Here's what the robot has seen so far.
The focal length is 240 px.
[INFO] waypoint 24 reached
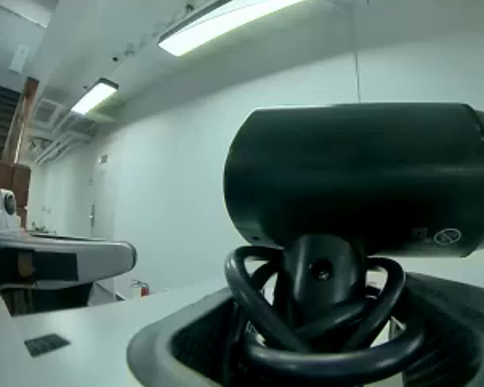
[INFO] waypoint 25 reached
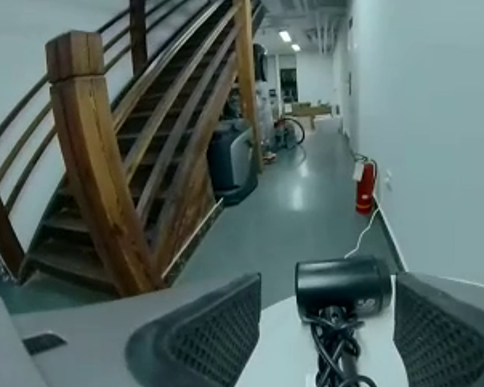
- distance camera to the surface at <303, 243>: 161.9 cm
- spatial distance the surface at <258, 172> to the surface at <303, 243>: 138.9 cm
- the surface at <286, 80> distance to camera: 420.8 cm
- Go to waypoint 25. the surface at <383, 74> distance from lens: 125.7 cm
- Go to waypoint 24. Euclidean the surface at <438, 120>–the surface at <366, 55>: 147.4 cm
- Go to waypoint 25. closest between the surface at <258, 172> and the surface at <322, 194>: The surface at <322, 194>
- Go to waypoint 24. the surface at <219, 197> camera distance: 186.8 cm
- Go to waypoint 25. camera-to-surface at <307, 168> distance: 287.3 cm
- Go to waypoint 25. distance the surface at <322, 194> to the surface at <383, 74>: 124.5 cm
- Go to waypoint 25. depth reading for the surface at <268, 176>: 279.4 cm
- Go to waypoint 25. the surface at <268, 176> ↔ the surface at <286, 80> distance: 244.1 cm
